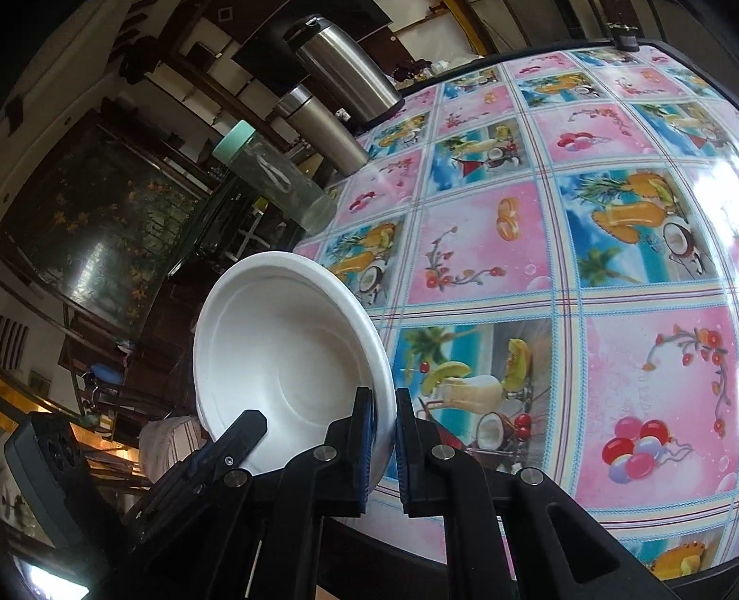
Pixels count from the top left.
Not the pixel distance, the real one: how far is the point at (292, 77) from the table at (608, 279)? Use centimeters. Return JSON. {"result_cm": 279.7}
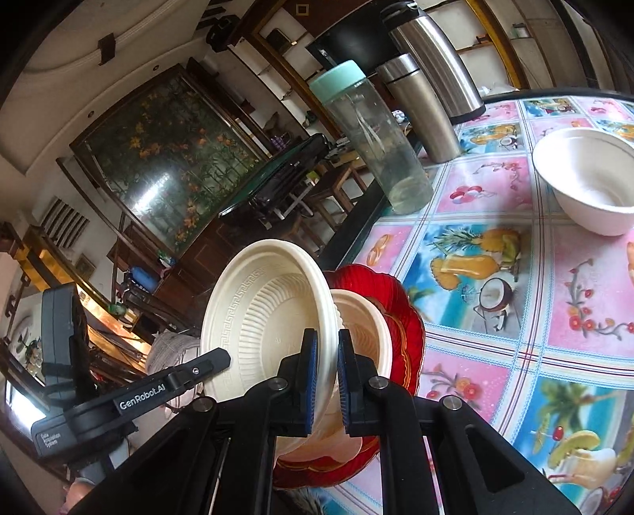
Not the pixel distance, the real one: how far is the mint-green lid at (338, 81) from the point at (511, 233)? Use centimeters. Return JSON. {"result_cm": 23.6}
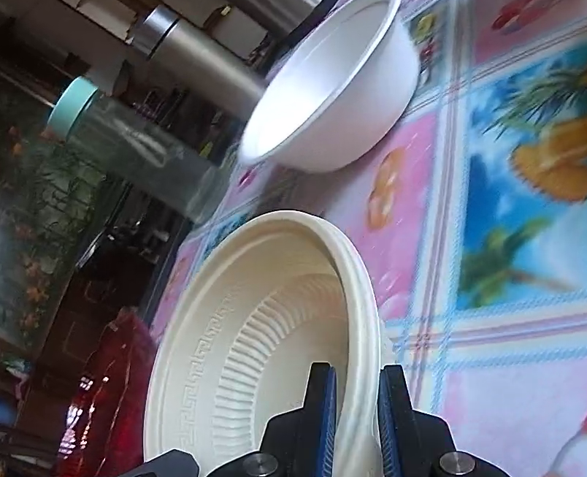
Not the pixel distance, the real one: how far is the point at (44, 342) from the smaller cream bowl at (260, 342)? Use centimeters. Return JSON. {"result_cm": 299.2}
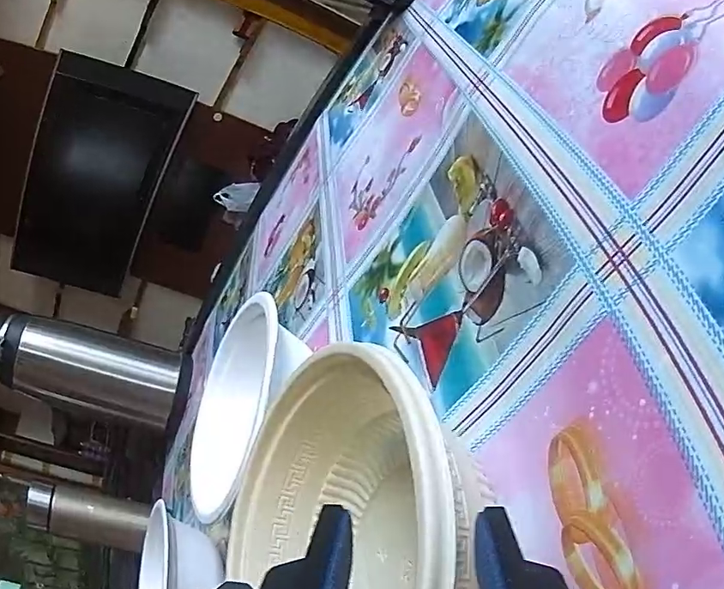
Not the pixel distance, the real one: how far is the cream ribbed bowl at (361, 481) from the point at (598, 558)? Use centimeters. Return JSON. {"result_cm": 9.9}
